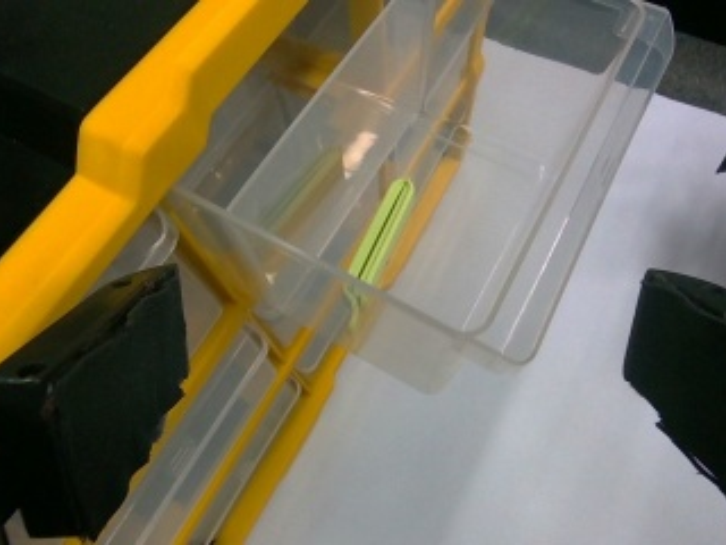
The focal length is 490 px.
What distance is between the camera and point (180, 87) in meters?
0.111

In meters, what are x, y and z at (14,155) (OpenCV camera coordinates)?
(-0.082, -0.027, 0.114)

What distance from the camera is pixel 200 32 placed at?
117 millimetres

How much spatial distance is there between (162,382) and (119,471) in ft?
0.051

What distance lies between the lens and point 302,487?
36.4cm

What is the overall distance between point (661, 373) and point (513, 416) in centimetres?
31.5

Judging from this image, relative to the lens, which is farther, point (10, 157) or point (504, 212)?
point (504, 212)

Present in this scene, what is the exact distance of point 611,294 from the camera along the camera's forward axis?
1.353ft

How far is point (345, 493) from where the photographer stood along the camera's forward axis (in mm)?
361

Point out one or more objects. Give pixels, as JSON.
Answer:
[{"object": "clear drawer", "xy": [448, 194]}]

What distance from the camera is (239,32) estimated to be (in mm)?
122

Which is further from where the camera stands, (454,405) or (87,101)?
(454,405)

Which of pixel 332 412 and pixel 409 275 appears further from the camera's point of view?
pixel 409 275

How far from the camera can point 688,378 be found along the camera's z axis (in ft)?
0.256

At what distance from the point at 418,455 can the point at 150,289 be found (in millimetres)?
328

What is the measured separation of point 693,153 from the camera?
462 mm

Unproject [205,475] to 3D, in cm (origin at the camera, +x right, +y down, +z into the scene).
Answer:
(-7.8, 10.1, 24.3)

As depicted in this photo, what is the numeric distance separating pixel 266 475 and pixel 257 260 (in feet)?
0.859
